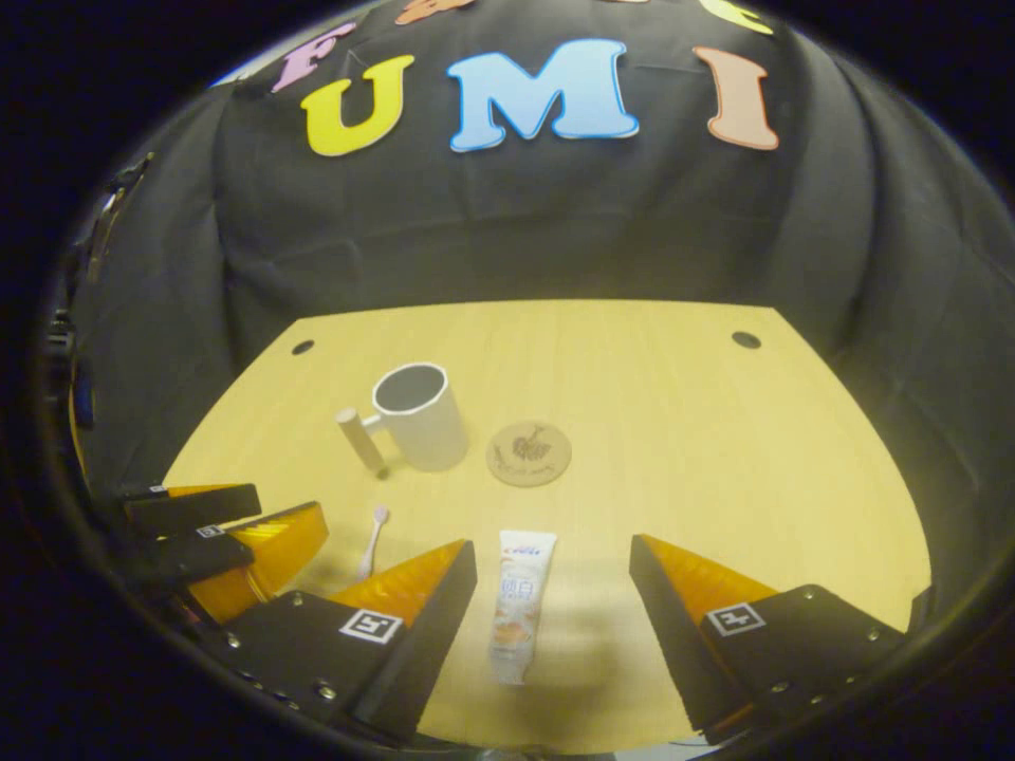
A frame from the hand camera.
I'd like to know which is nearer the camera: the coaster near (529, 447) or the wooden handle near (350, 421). The wooden handle, by the look of it.
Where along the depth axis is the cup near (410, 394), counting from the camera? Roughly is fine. Looks like 37 centimeters.
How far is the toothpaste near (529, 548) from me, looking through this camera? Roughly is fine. Its depth is about 27 centimeters.
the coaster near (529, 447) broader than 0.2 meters No.
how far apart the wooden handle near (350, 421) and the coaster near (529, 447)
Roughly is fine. Roughly 20 centimeters in a straight line.
